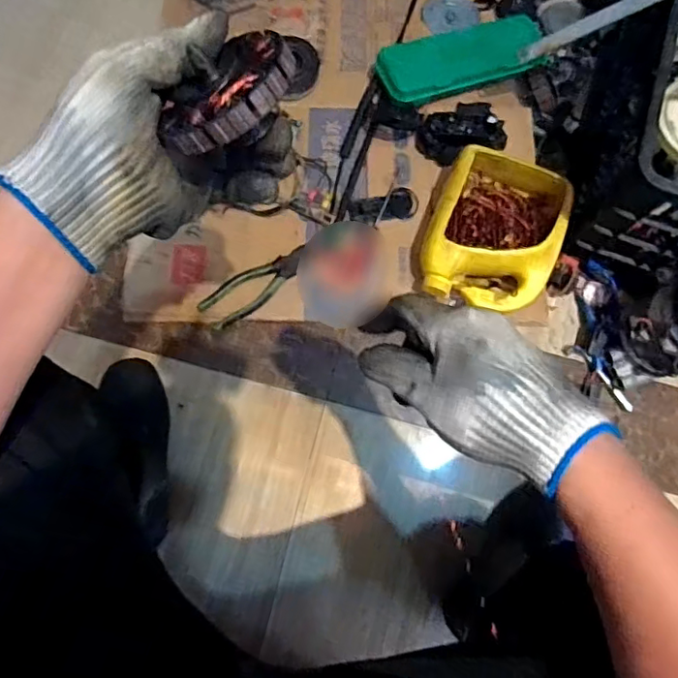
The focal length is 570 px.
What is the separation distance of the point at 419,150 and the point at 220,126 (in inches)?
27.54

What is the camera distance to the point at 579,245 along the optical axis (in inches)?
31.38

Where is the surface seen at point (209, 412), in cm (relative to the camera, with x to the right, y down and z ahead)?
(-18.0, 9.8, 81.5)

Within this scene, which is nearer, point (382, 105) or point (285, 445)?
point (285, 445)

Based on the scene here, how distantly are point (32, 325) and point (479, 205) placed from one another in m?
0.694

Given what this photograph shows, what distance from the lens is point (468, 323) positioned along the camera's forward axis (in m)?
0.322

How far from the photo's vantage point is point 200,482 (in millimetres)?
794

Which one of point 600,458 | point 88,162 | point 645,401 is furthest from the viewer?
point 645,401

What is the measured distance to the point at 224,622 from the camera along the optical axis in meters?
0.752

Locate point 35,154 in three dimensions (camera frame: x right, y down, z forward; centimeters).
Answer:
(-14.1, -8.6, 25.8)

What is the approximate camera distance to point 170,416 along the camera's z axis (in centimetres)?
80.5

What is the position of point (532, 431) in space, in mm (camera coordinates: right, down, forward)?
(98, 45, 296)

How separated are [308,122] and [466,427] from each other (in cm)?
73.1

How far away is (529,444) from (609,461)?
0.126 feet

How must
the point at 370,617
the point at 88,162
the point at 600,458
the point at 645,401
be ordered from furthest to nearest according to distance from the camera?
the point at 645,401 > the point at 370,617 > the point at 600,458 > the point at 88,162

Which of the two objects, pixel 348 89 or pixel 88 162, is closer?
pixel 88 162

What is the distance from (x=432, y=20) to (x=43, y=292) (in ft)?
3.055

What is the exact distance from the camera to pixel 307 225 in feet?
2.811

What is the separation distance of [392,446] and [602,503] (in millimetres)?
543

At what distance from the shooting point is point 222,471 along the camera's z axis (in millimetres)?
799

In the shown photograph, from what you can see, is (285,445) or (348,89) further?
(348,89)

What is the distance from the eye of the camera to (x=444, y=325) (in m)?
0.328

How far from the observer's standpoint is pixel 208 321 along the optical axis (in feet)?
2.686
